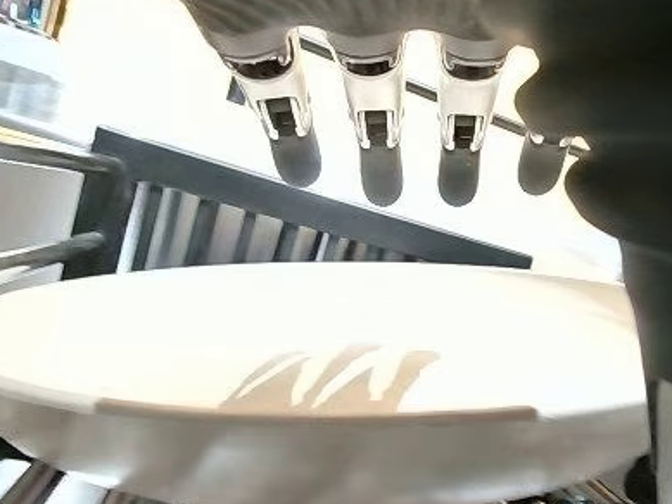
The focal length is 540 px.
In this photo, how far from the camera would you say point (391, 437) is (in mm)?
81

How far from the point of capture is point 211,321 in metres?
0.229

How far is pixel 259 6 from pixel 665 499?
93 millimetres

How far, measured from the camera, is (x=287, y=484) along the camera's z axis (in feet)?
0.289

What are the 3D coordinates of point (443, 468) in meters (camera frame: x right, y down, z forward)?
(0.017, 0.036, 0.085)

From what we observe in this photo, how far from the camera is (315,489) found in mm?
88

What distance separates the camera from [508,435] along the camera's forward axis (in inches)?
3.26

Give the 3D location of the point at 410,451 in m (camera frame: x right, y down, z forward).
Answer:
(0.012, 0.032, 0.083)

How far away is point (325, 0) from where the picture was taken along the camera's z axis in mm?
83

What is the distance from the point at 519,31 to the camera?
6.0 centimetres

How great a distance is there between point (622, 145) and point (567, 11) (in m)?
0.015

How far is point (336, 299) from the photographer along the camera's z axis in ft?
0.846

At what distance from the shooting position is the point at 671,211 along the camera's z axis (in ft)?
0.176

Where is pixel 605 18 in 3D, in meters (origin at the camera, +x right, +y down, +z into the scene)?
(0.025, -0.022, 0.050)

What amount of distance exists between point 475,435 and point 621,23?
60 millimetres

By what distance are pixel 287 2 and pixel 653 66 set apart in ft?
0.181
